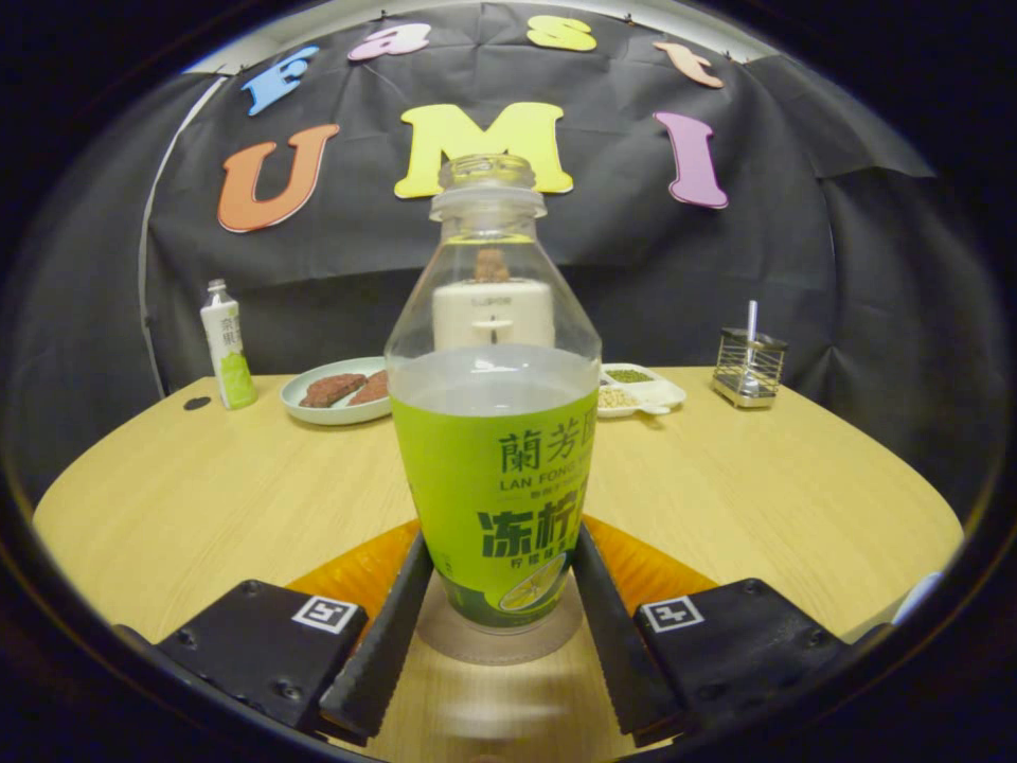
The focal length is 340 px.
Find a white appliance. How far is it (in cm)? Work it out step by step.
Location: (492, 307)
Edge pixels: (432, 316), (553, 313)
Size in the image = √((553 - 432)² + (316 - 313)²) = 121 px
True size ≈ 2.9 cm
Distance = focal length × true size / size in the image = 340 × 2.9 / 121 = 8.1 cm
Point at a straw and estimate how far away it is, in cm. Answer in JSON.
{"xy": [748, 374], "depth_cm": 36.5}
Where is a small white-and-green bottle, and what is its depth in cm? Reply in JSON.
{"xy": [227, 344], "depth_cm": 34.9}
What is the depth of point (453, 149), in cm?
47.8
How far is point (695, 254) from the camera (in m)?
0.569
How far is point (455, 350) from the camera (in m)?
0.077
